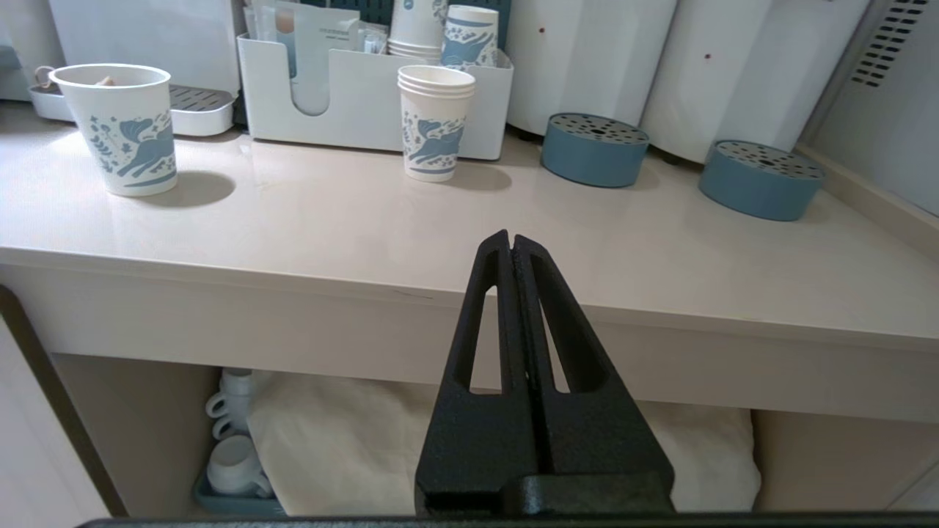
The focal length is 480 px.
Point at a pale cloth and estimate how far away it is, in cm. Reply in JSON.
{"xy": [352, 440], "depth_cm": 62.0}
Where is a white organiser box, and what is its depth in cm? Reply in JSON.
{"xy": [352, 103], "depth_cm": 50.6}
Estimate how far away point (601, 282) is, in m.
0.374
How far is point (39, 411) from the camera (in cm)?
40.1
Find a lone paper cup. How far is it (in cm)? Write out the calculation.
Pixel: (122, 129)
Edge pixels: (108, 63), (116, 194)
Size in pixels = √((116 - 108)² + (194 - 63)²) = 131 px
True size ≈ 10.6 cm
Depth = focal length · true size / size in pixels = 480 · 10.6 / 131 = 38.8 cm
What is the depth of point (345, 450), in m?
0.619
